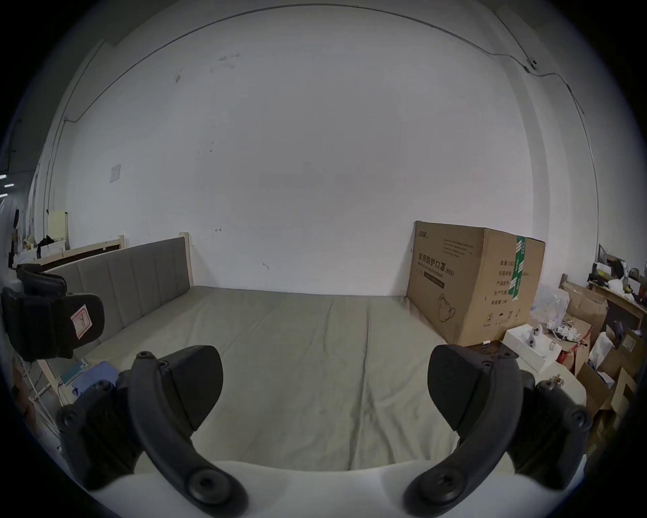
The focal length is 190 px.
Operator: Is the spot at pixel (360, 279) at less than 200cm from the camera? Yes or no?
Robot: Yes.
Operator: checking depth order, the spot at pixel (206, 243) or the spot at pixel (162, 339) nearer the camera? Tell me briefly.
Robot: The spot at pixel (162, 339) sits closer.
Operator: What is the Euclidean distance between the spot at pixel (206, 243) and the spot at pixel (227, 281)? Tell me briefly.
Robot: That's roughly 29.3cm.
Operator: Looking at this photo, what's the depth of the spot at pixel (398, 303)? Tell me briefly.
Robot: Roughly 106.5cm.
